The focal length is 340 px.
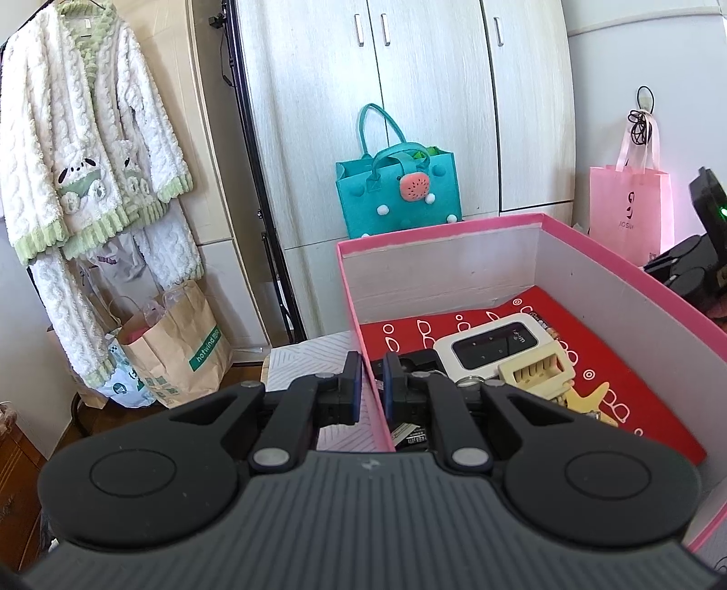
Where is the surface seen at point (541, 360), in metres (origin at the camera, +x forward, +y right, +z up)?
(0.223, 0.129, -0.060)

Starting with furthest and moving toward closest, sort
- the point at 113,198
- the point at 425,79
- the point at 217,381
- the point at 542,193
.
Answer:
the point at 542,193
the point at 217,381
the point at 425,79
the point at 113,198

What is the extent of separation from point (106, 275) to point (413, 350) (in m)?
1.276

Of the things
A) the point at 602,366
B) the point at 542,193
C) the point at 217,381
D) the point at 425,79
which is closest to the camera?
the point at 602,366

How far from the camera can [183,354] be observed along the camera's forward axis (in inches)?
33.98

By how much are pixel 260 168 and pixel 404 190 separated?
427mm

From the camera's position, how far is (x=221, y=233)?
1066 mm

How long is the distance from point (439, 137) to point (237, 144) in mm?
697

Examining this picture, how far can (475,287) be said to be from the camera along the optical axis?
0.323 m

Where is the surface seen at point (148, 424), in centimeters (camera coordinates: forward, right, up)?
(6.1, -5.1, -3.4)

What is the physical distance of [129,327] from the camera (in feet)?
2.880

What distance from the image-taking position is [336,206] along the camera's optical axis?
0.986 metres

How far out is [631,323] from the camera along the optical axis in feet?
0.661

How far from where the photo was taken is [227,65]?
973 millimetres

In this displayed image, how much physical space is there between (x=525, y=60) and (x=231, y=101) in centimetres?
102.4

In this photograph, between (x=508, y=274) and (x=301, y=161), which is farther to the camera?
(x=301, y=161)

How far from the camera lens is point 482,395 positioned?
87 mm

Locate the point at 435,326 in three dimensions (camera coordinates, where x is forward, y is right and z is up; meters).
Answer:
(0.315, 0.064, -0.044)

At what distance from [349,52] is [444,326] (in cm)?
83.1

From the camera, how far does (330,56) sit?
0.783 metres

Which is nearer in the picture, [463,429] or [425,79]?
[463,429]

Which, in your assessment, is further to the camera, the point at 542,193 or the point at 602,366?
the point at 542,193

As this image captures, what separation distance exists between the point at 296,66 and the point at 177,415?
0.953 meters
